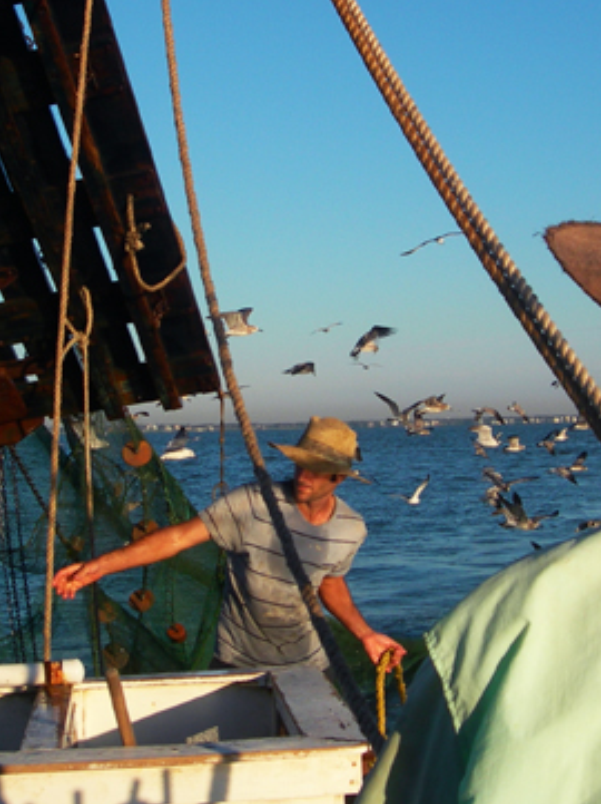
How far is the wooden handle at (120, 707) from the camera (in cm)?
353.1
